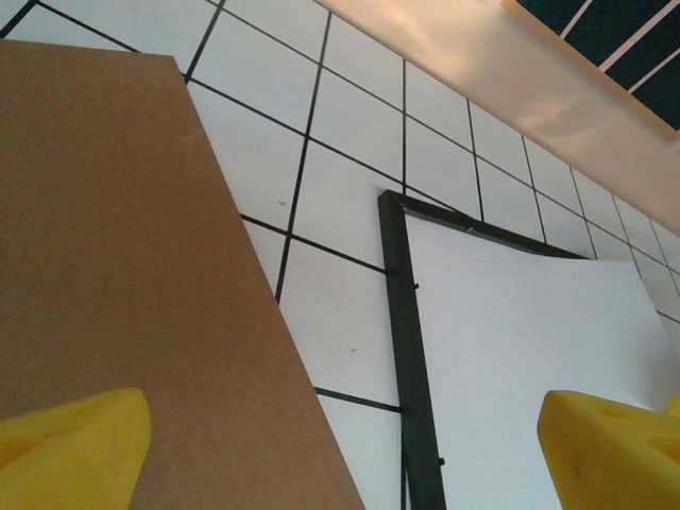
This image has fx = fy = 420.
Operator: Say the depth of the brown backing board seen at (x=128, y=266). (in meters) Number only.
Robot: 0.225
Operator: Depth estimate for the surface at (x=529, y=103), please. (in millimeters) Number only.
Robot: 531
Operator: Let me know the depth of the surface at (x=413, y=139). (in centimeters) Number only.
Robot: 42.3
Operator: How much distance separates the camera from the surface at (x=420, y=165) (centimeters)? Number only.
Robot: 40.9
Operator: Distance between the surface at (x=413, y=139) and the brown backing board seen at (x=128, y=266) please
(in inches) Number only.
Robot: 11.8
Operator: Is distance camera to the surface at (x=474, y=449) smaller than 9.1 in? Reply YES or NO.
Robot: NO.
